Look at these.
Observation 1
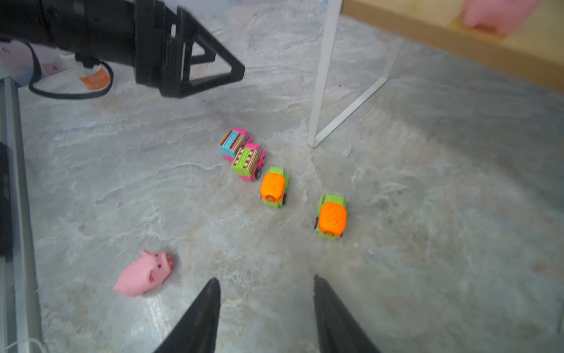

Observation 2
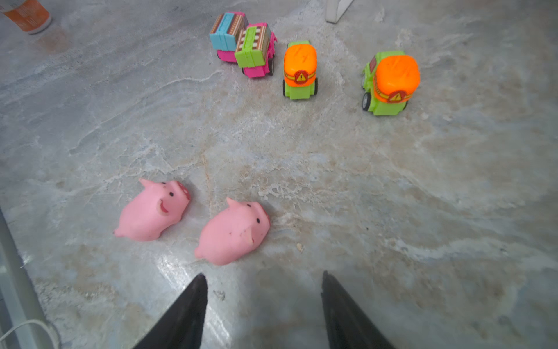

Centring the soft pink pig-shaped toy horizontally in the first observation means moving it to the right.
